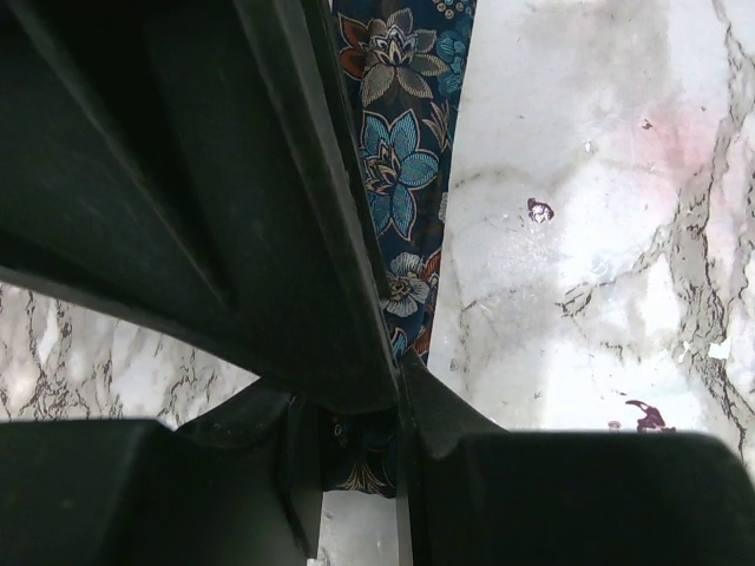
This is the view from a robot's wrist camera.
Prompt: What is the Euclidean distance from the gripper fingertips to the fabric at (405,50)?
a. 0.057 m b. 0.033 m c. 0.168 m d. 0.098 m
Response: d. 0.098 m

